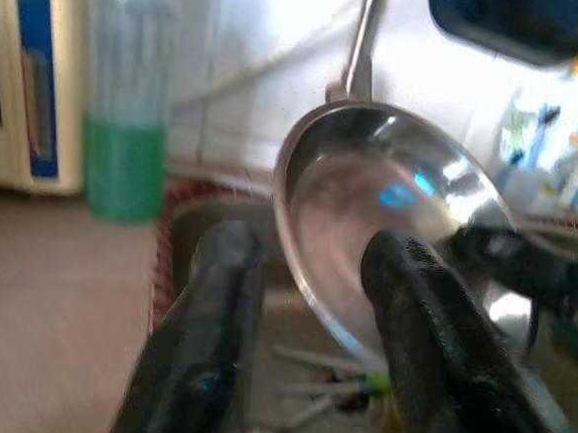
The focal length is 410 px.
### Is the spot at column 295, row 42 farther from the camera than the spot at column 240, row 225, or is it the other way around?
Of the spot at column 295, row 42 and the spot at column 240, row 225, the one sitting further away is the spot at column 295, row 42.

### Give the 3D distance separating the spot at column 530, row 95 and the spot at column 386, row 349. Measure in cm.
The 3D distance between the spot at column 530, row 95 and the spot at column 386, row 349 comes to 49.7 cm.

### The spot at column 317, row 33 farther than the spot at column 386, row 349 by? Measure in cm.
Measured from the camera, the spot at column 317, row 33 sits behind the spot at column 386, row 349 by 37.6 cm.

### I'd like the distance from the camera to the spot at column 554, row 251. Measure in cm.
Along the camera's viewing axis, the spot at column 554, row 251 is 19.2 cm out.

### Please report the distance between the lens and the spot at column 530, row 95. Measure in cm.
Along the camera's viewing axis, the spot at column 530, row 95 is 47.0 cm out.

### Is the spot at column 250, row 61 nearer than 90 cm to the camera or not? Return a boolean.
true

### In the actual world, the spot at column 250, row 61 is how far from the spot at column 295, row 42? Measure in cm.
The distance separating the spot at column 250, row 61 and the spot at column 295, row 42 is roughly 5.4 cm.

